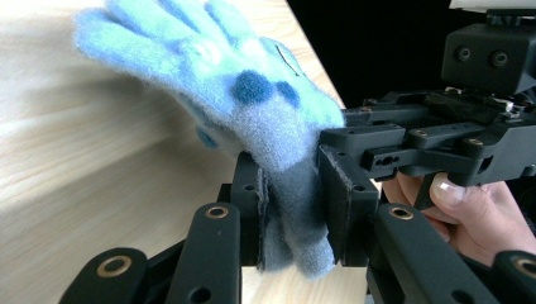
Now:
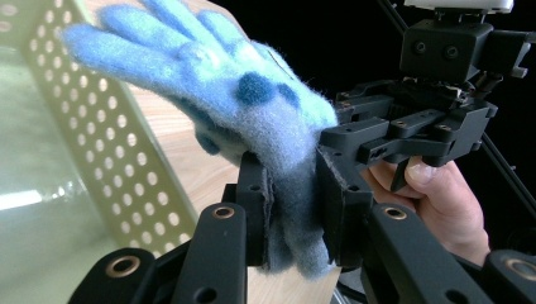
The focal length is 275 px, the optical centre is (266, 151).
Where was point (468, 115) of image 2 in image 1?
moved
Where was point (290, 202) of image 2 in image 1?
moved
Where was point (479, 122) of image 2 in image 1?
moved
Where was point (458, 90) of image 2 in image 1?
moved
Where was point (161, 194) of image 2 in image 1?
out of view
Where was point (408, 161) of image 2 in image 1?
moved
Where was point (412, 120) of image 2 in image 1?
moved
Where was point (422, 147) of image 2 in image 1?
moved
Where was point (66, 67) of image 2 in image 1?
out of view
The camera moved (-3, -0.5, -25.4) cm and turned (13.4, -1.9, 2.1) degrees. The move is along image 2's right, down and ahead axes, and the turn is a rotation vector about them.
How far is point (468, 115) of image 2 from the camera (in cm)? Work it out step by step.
In image 1: it moved, so can't triangulate
Estimated depth ~ 14.3 cm
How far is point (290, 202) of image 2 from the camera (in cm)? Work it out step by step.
In image 1: it moved, so can't triangulate
Estimated depth ~ 9.3 cm
